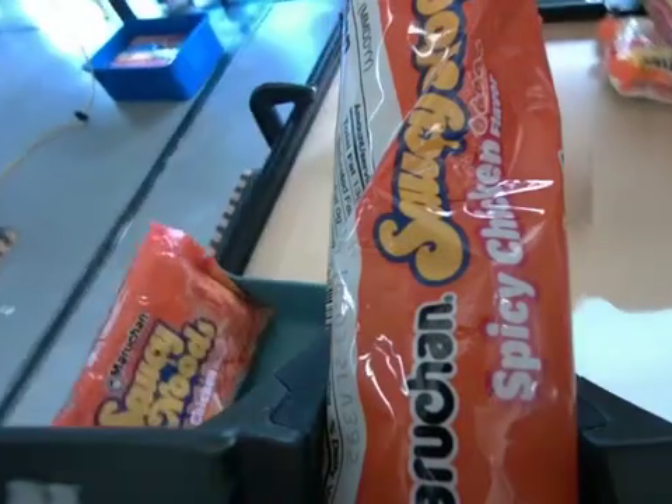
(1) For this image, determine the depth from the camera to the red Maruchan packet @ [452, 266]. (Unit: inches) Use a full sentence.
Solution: The z-distance from the camera to the red Maruchan packet @ [452, 266] is 2.5 in.
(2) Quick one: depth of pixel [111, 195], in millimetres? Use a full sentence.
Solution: The distance between the lens and pixel [111, 195] is 2003 mm.
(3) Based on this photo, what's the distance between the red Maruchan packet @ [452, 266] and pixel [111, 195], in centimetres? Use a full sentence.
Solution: The segment joining the red Maruchan packet @ [452, 266] and pixel [111, 195] has a length of 218.3 cm.
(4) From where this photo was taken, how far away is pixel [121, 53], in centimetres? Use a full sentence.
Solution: The distance between the lens and pixel [121, 53] is 254.5 cm.
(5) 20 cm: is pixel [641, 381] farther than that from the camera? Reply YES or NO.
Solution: YES
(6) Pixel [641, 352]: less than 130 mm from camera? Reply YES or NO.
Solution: NO
